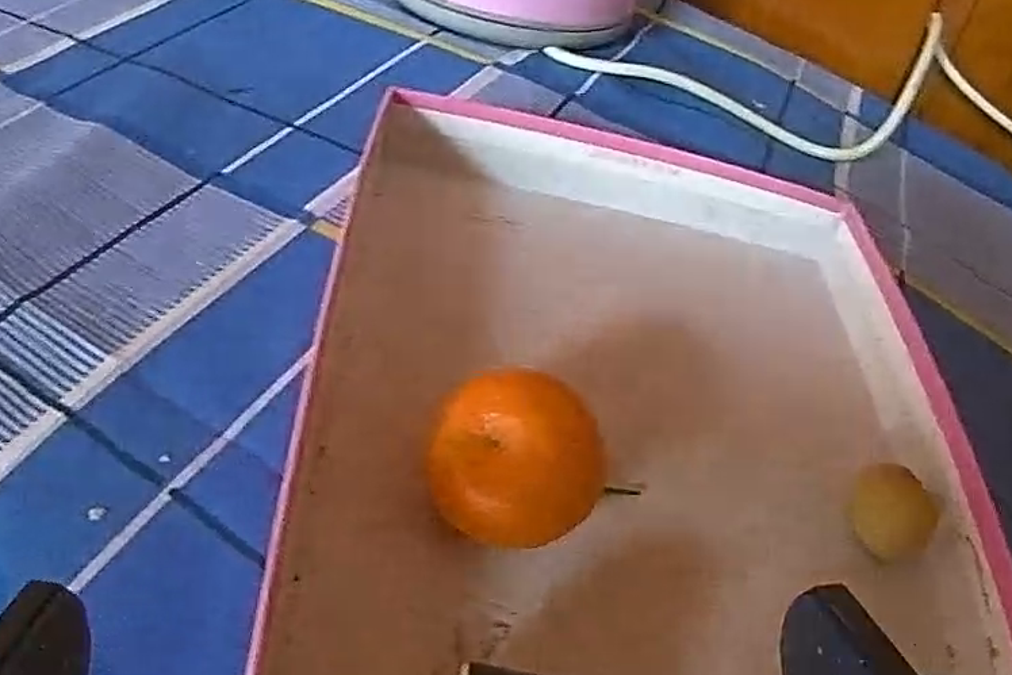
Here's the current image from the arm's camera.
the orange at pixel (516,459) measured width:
41 millimeters
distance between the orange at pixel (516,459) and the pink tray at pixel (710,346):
116 millimeters
